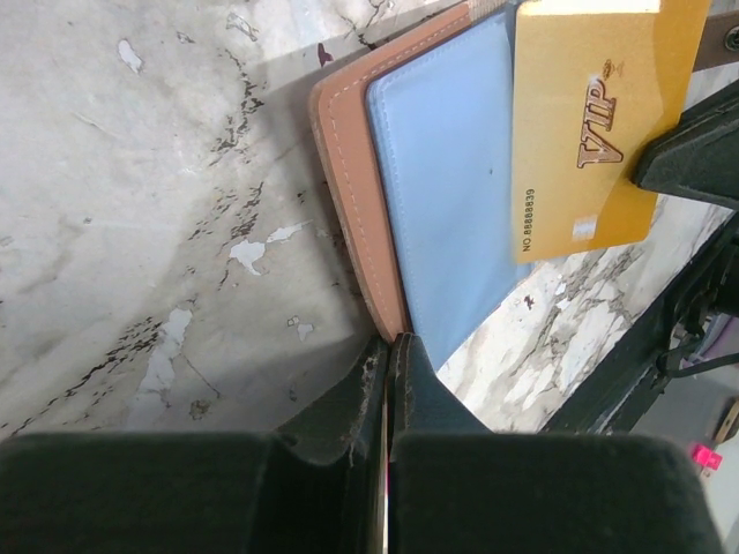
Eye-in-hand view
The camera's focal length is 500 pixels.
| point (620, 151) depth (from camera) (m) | 0.152 |
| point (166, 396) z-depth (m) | 0.113 |
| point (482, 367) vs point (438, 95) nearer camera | point (438, 95) |
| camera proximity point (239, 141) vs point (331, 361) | point (239, 141) |
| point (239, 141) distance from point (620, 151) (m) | 0.117 |
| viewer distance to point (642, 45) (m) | 0.131 |
